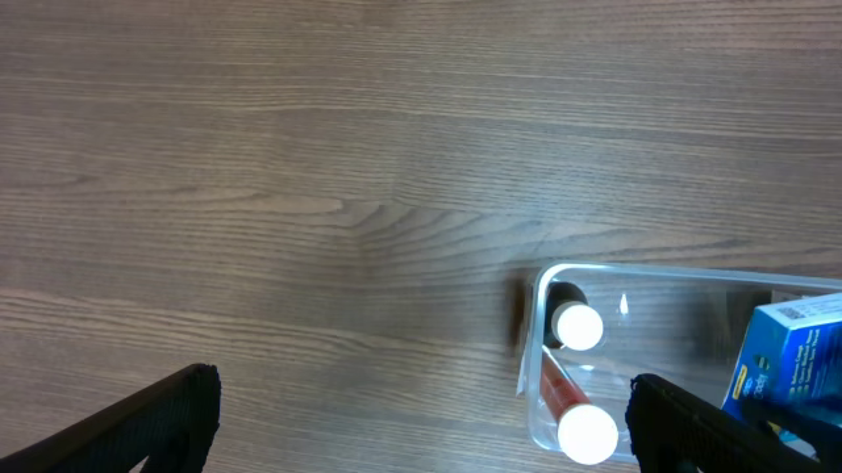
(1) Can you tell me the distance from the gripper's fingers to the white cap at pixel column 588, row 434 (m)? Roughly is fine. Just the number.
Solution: 0.20
